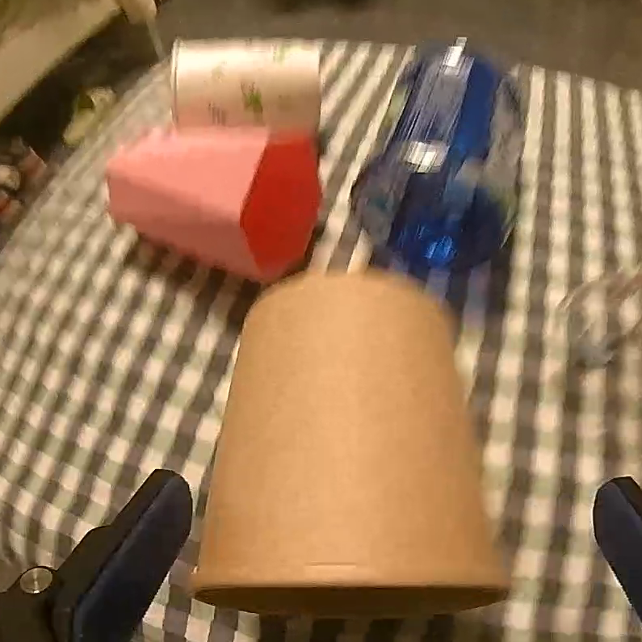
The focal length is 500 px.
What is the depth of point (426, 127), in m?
0.18
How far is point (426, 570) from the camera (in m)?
0.09
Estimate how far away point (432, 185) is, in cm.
17.8
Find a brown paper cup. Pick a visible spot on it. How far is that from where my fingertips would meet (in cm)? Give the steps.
Where the fingertips would meet: pixel (398, 472), depth ≈ 12.9 cm
Brown paper cup: pixel (343, 505), depth ≈ 9.6 cm
Forward = object depth - fingertip depth = 9.6 - 12.9 = -3.3 cm
Right of the fingertips ≈ -1.1 cm
Down from the fingertips ≈ -0.2 cm
Total distance = √(forward² + right² + down²) = √((-3.3)² + (-1.1)² + (-0.2)²) = 3.5 cm
